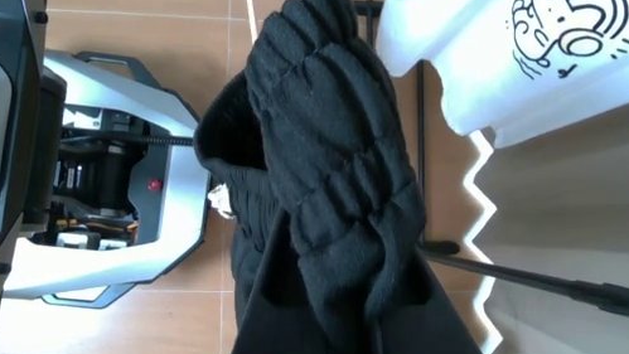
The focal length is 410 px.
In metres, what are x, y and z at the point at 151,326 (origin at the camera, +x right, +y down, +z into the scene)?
(-0.474, 0.437, 1.148)

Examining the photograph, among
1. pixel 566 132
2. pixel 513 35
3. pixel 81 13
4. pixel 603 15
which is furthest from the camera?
pixel 81 13

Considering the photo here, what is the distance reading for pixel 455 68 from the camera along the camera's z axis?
0.870 meters

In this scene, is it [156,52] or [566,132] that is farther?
[156,52]

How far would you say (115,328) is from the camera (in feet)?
3.720

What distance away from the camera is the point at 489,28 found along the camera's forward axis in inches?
28.18

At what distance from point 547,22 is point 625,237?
1.505 feet

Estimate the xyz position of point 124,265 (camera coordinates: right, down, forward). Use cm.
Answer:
(-43.5, 20.2, 90.5)

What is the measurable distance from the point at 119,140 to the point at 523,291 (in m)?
1.121

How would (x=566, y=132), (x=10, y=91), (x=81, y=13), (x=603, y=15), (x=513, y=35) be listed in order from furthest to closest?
(x=81, y=13)
(x=566, y=132)
(x=513, y=35)
(x=603, y=15)
(x=10, y=91)

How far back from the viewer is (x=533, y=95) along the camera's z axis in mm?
697

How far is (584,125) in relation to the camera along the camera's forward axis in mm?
806

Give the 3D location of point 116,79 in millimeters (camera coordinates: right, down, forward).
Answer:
(-470, -231, 958)

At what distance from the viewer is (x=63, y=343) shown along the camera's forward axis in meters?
1.108

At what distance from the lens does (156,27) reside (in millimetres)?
1191

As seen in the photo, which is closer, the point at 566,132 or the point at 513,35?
the point at 513,35

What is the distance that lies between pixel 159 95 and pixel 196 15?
1.233 ft

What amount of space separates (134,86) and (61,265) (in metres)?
0.449

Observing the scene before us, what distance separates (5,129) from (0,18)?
9.5cm

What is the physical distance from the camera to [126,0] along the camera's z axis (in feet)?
3.882

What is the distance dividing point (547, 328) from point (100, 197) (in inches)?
44.55

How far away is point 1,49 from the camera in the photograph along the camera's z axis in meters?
0.339

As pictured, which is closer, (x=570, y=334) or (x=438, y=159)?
(x=570, y=334)
